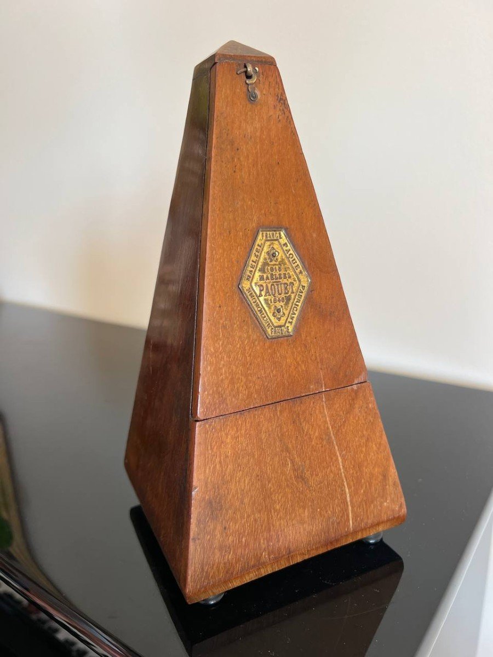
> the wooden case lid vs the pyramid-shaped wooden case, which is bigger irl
pyramid-shaped wooden case
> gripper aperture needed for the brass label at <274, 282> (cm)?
2.8
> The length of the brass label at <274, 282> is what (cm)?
4.4
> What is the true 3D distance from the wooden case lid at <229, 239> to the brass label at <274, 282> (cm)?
2.6
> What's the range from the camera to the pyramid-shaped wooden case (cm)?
29.7
